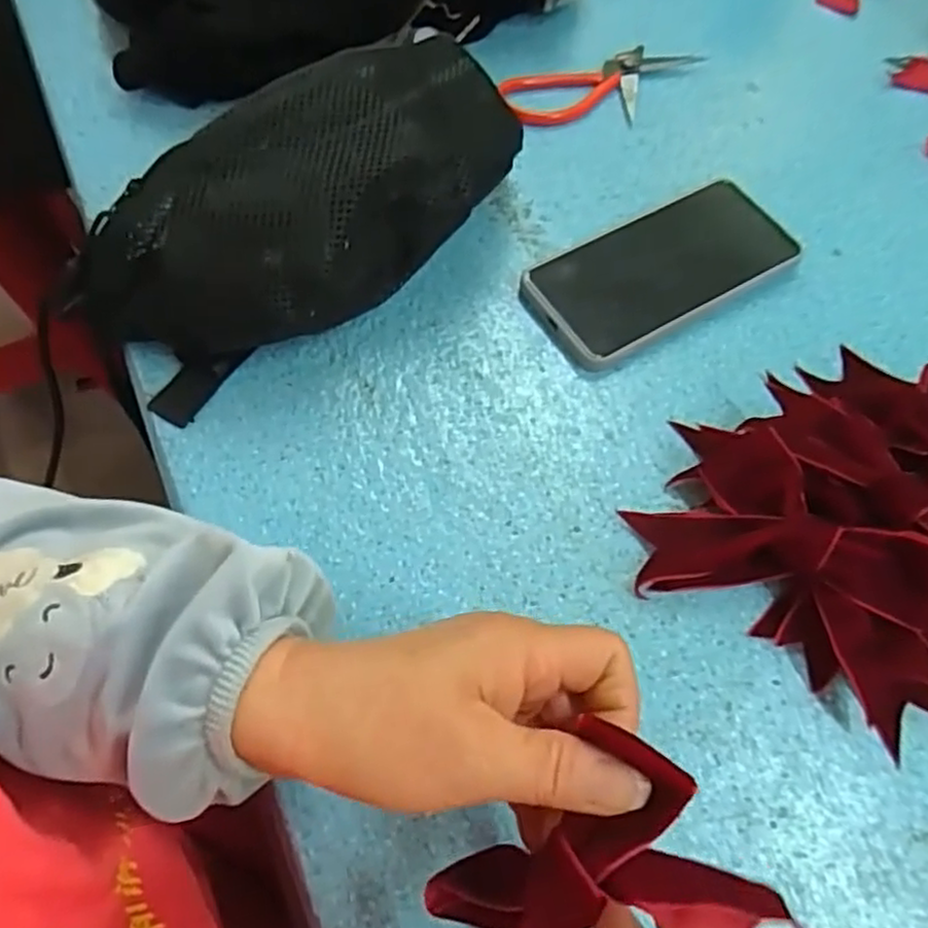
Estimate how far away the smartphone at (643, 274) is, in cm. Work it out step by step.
Edges: (549, 331), (762, 209)
Physical span across the line of sight ≈ 14.8 cm
Span in the image = sqrt((762 - 549)^2 + (331 - 209)^2) = 245 px
Focal length ≈ 730 px
Depth = focal length * physical span / span in the image = 730 * 14.8 / 245 = 44.1 cm
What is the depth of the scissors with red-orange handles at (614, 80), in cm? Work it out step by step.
Edges: (510, 106), (704, 58)
Physical span across the line of sight ≈ 14.3 cm
Span in the image = sqrt((704 - 510)^2 + (106 - 58)^2) = 200 px
Depth = focal length * physical span / span in the image = 730 * 14.3 / 200 = 52.2 cm
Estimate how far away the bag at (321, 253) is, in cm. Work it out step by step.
Edges: (102, 340), (484, 72)
Physical span across the line of sight ≈ 25.6 cm
Span in the image = sqrt((484 - 102)^2 + (340 - 72)^2) = 467 px
Depth = focal length * physical span / span in the image = 730 * 25.6 / 467 = 40.0 cm
